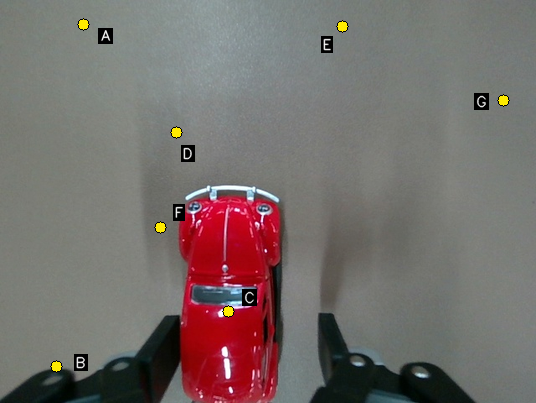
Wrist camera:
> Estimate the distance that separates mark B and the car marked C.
Around 11.7 cm.
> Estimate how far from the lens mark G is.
Its depth is about 15.1 cm.
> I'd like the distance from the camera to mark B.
Its depth is about 17.2 cm.
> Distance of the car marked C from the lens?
It's about 12.6 cm away.
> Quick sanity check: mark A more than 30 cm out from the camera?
nope
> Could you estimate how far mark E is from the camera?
Maybe 14.9 cm.
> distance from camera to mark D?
Close to 15.7 cm.
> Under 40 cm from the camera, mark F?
yep
